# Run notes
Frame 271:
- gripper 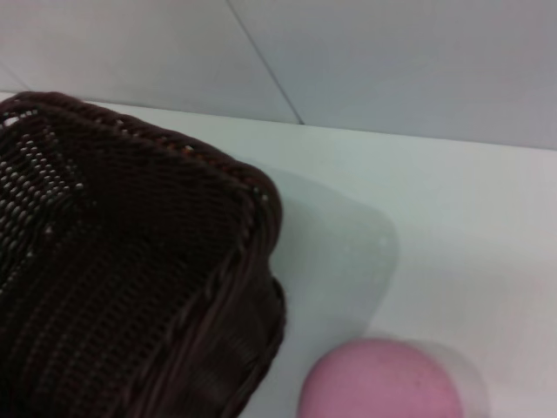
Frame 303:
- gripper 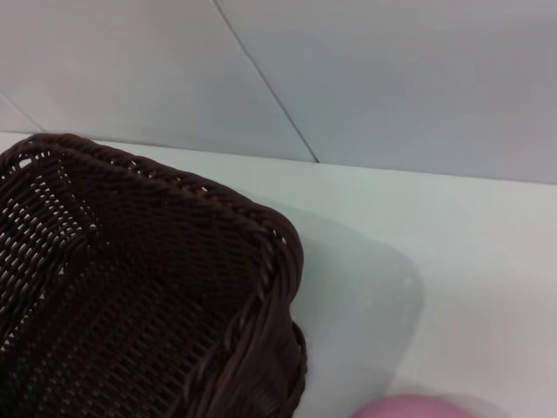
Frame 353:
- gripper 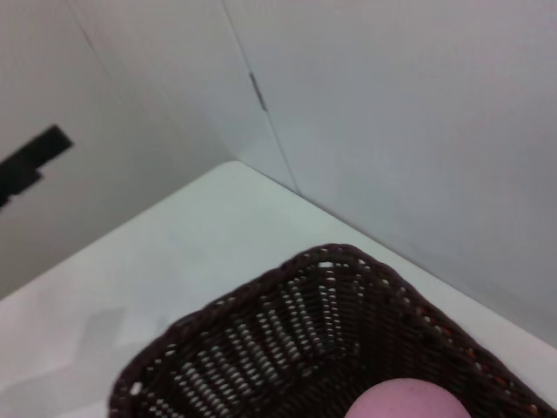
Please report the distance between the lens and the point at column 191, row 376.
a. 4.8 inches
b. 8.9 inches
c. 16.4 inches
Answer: c. 16.4 inches
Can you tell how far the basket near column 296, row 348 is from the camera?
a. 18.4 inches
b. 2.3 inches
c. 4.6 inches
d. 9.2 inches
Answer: a. 18.4 inches
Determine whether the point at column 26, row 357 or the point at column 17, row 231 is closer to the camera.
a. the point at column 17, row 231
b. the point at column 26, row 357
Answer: b. the point at column 26, row 357
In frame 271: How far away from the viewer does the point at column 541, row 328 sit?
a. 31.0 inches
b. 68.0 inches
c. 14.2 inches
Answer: c. 14.2 inches
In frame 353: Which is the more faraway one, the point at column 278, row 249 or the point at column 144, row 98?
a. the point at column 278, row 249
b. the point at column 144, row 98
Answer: b. the point at column 144, row 98
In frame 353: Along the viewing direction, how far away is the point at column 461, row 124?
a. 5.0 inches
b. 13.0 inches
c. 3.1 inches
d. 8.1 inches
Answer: b. 13.0 inches
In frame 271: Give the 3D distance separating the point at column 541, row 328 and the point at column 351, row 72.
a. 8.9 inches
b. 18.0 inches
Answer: a. 8.9 inches
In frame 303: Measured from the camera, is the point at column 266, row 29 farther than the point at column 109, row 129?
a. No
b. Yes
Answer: a. No
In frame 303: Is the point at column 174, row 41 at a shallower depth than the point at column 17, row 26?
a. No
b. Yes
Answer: b. Yes
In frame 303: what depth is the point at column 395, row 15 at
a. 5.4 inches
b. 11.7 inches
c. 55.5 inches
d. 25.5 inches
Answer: b. 11.7 inches
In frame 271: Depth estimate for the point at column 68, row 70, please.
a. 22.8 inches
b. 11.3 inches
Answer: a. 22.8 inches
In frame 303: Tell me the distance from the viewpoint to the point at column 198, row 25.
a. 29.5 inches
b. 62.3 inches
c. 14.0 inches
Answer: c. 14.0 inches
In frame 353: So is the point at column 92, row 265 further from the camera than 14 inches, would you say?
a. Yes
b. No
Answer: a. Yes
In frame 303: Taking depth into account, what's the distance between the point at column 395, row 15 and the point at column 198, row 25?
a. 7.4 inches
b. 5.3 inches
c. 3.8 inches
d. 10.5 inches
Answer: b. 5.3 inches
